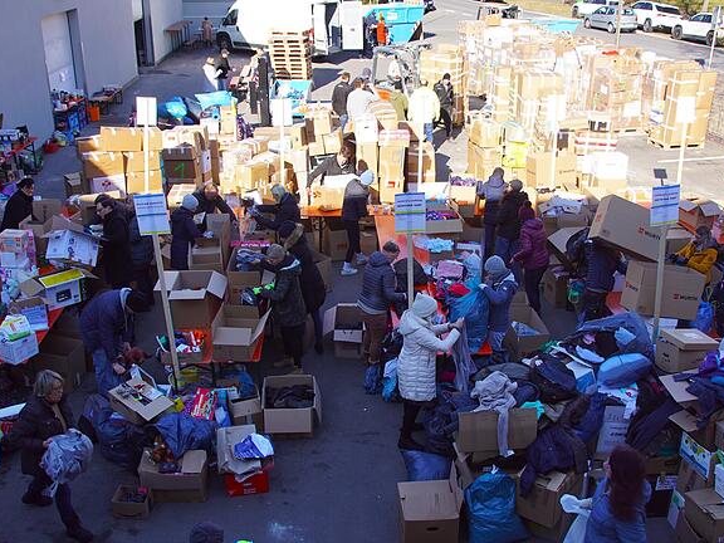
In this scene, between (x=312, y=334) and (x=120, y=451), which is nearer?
(x=120, y=451)

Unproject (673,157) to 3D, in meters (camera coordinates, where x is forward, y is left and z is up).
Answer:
(16.41, -7.08, 2.59)

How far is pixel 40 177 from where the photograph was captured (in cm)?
1537

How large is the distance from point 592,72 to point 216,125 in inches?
374

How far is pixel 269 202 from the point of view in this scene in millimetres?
11535

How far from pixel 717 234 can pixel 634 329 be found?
427 centimetres

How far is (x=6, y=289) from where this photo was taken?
794 centimetres

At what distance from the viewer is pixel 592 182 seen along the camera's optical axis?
11578 mm

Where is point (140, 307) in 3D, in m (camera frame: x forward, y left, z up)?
(6.94, 2.11, -0.34)

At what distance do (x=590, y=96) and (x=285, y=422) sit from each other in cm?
1450

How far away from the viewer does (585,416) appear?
19.6 feet

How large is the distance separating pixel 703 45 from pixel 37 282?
3165 centimetres

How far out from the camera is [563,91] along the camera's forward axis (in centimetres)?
1477

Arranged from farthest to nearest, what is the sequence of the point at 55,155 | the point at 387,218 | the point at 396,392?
the point at 55,155
the point at 387,218
the point at 396,392

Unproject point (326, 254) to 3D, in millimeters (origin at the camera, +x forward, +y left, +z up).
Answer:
(11355, 558, 265)

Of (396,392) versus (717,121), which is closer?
(396,392)

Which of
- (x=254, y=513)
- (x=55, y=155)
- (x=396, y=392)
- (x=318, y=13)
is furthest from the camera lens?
(x=318, y=13)

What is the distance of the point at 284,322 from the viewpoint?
769 cm

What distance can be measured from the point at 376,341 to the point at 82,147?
7.25 m

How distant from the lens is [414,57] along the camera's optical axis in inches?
785

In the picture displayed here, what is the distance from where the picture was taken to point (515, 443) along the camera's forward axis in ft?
18.6

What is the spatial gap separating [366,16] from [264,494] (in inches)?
1164

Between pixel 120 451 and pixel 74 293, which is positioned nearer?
pixel 120 451
